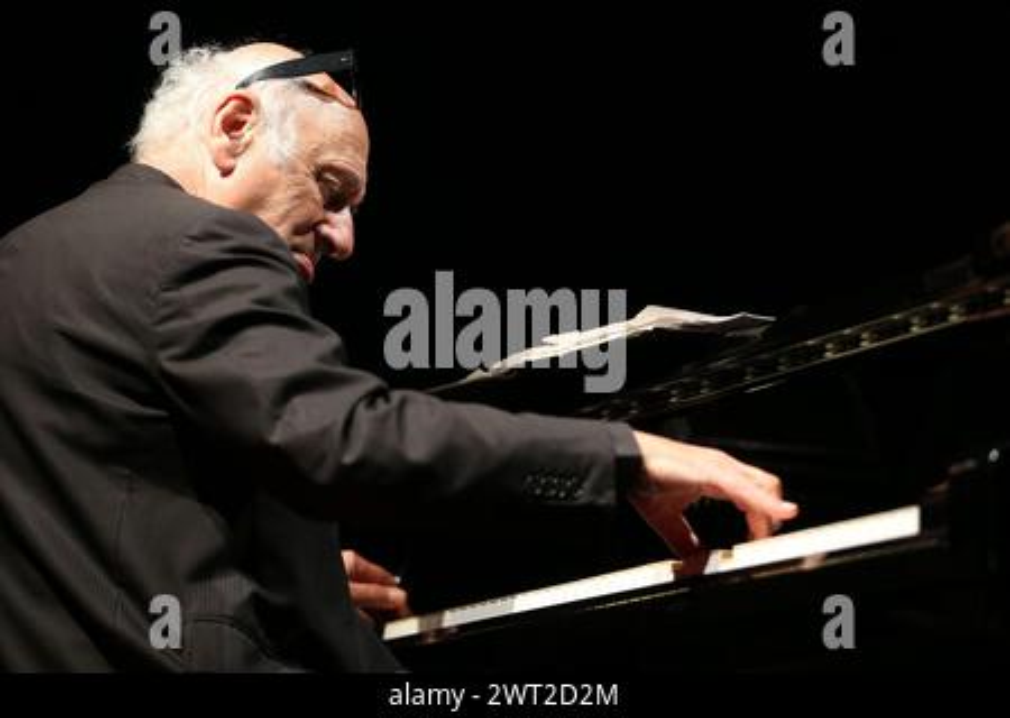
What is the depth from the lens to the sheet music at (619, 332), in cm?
615.5
